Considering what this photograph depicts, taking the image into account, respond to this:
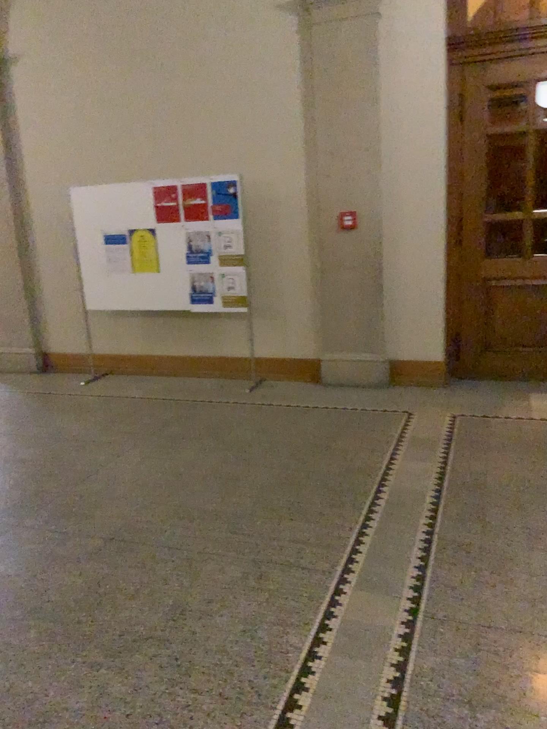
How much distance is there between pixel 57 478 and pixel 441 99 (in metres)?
4.10

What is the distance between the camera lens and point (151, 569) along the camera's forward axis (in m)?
2.79

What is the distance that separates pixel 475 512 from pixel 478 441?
1.01 meters

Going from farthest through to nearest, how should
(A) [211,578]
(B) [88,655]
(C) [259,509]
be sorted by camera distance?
(C) [259,509]
(A) [211,578]
(B) [88,655]

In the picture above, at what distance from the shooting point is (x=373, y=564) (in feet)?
8.99

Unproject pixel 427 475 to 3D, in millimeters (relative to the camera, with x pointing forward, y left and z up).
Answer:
(3605, -920, -707)

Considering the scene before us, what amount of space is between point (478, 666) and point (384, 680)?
333mm

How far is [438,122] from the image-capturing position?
492 centimetres

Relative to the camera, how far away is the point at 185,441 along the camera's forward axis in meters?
4.38

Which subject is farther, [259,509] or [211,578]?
[259,509]

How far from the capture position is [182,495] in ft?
11.6

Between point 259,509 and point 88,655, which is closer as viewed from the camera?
point 88,655

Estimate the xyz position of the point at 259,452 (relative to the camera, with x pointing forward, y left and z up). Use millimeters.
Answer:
(4098, 88, -650)

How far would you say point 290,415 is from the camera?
15.8ft

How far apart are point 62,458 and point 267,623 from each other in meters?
2.35

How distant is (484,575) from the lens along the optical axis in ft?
8.54

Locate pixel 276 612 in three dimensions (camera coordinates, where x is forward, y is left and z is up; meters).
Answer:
(2.43, -0.02, -1.02)

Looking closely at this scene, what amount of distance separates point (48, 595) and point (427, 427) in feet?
9.15

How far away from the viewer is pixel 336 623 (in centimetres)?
234

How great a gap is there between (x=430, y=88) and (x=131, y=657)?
4.62m

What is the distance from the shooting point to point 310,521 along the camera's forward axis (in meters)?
3.15

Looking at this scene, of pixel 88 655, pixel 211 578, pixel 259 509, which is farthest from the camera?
pixel 259 509
